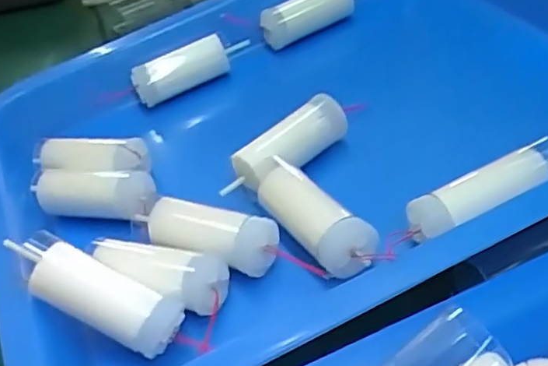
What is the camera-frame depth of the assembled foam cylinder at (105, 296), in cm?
20.4
